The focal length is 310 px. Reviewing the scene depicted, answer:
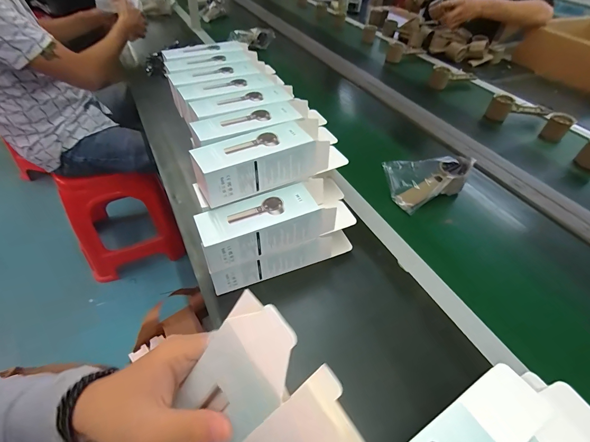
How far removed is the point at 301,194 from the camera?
1.441 feet

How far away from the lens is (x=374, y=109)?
1552 mm

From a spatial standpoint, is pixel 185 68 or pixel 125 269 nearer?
pixel 185 68

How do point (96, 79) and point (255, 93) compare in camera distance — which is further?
point (96, 79)

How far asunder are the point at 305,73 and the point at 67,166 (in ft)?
3.181

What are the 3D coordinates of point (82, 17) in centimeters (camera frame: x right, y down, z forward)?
(-71.8, -68.8, 104.5)

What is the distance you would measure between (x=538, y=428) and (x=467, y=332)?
0.415 ft

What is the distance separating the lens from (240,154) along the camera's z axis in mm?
400

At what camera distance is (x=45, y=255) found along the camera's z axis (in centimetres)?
171.5

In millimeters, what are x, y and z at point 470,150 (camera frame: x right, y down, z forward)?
(416, -167, 732)

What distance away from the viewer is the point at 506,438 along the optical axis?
29.0 centimetres

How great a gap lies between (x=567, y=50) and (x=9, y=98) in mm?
1766

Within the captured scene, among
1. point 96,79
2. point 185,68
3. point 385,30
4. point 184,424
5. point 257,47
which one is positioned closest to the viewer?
point 184,424

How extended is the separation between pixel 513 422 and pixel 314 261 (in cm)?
29.9

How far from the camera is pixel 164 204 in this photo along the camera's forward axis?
116.2 cm

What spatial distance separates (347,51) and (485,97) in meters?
0.781

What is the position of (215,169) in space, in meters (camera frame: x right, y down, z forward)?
(-0.097, -0.062, 0.375)

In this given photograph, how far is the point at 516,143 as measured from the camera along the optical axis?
83.0 centimetres

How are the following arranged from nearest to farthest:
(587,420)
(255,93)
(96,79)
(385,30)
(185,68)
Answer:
1. (587,420)
2. (255,93)
3. (185,68)
4. (96,79)
5. (385,30)

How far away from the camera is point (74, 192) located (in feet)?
3.440

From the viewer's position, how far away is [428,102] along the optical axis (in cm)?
106.1

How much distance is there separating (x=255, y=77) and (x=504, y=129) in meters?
0.735

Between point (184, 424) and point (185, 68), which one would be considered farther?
point (185, 68)
